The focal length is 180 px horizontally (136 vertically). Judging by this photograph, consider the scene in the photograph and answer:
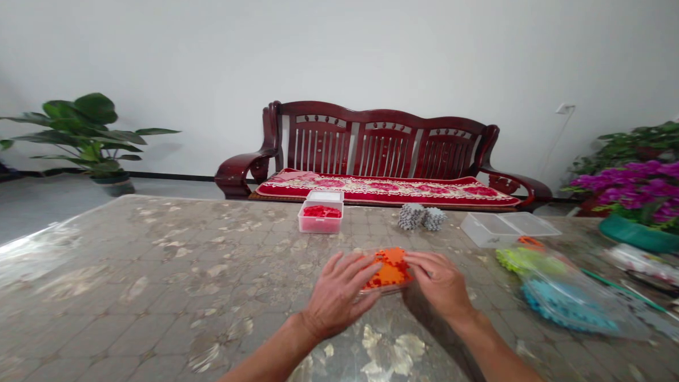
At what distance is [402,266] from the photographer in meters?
0.388

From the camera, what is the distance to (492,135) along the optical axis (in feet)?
4.063

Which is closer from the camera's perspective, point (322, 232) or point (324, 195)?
point (322, 232)

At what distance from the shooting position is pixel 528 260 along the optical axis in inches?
15.89

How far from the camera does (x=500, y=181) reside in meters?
1.203

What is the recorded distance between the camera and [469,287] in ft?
1.293

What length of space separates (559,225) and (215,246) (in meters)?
1.181

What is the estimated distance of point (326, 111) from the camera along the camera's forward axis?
1234 mm

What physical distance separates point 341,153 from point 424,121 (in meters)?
0.694

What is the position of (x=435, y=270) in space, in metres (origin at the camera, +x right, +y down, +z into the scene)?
(0.161, 0.177, 0.296)

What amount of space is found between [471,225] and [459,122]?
120.0 centimetres

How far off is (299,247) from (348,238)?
0.133 metres

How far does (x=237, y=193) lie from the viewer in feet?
3.134

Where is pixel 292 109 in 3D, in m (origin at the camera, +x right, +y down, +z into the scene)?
(-0.319, -0.750, 1.239)

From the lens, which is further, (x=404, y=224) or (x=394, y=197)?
(x=394, y=197)

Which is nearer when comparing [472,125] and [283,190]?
[283,190]

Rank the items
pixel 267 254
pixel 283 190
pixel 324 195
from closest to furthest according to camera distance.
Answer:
pixel 267 254 < pixel 324 195 < pixel 283 190

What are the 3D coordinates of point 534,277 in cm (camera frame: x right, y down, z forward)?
(42.4, 24.9, 36.2)

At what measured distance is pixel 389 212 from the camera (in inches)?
26.03

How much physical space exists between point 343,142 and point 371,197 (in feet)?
2.181

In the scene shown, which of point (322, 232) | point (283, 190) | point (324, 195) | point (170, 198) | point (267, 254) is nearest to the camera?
point (267, 254)

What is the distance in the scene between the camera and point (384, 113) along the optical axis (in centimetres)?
119.9

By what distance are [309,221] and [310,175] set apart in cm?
86.6
